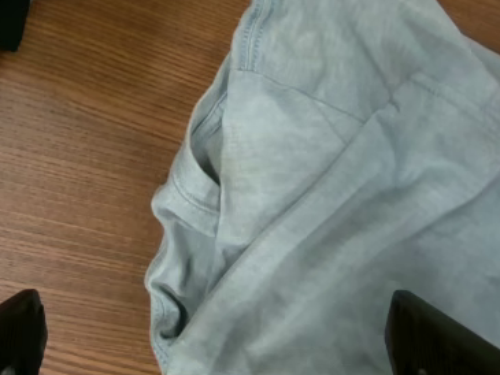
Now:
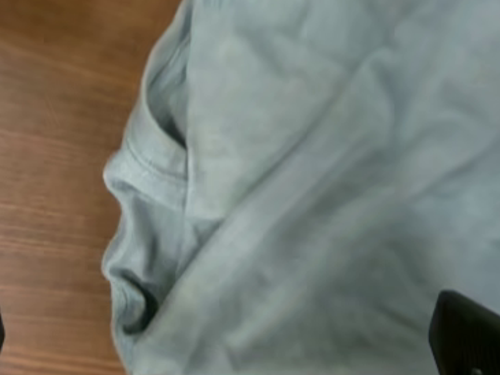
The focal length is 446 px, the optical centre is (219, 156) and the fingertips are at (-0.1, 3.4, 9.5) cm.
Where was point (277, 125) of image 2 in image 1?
[296, 168]
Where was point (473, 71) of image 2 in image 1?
[465, 127]
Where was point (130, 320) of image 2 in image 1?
[166, 327]
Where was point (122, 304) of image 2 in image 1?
[160, 313]
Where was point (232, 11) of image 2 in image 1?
[261, 74]
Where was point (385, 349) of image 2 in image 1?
[384, 368]
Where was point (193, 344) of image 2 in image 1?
[219, 350]
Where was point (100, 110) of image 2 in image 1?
[152, 150]
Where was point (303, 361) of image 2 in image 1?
[312, 373]
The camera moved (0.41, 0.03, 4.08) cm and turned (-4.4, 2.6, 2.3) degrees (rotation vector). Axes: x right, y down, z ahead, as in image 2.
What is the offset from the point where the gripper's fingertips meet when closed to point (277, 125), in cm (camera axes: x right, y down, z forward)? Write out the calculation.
In image 1: (296, 168)
Lens distortion: small
With the camera's turn undone = (296, 168) rotated by (4.4, -2.6, -2.3) degrees = (275, 131)
Parallax in y = 131 − 125 = 6 px, too small to triangulate
Estimated depth ≈ 20.6 cm
Right of the camera = (x − centre x) × depth ÷ focal length = (277 − 219) × 20.6 ÷ 446 = 2.7 cm
Down from the camera = (y − centre y) × depth ÷ focal length = (125 − 156) × 20.6 ÷ 446 = -1.4 cm
Offset = (right, down, depth) − fingertips = (2.7, -1.4, 20.6) − (-0.1, 3.4, 9.5) = (2.8, -4.8, 11.1) cm
Between the fingers? no
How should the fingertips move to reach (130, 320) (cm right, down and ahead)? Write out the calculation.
In image 1: (166, 327)
Lens distortion: small
With the camera's turn undone = (166, 327) rotated by (4.4, -2.6, -2.3) degrees = (153, 292)
Parallax in y = 292 − 320 = -28 px
Pixels from centre = 292 − 156 = 136 px
Depth = (focal length × move down − pixels from centre × move ahead) ÷ parallax = (446 × 0.03 − 136 × 4.08) ÷ (-28) = (13.38 − 554.88) ÷ (-28) = -541.5 ÷ (-28) = 19.3 cm
Right of the camera = (x − centre x) × depth ÷ focal length = (130 − 219) × 19.3 ÷ 446 = -3.9 cm
Down from the camera = (y − centre y) × depth ÷ focal length = (320 − 156) × 19.3 ÷ 446 = 7.1 cm
Offset = (right, down, depth) − fingertips = (-3.9, 7.1, 19.3) − (-0.1, 3.4, 9.5) = (-3.8, 3.7, 9.8) cm
Between the fingers? no
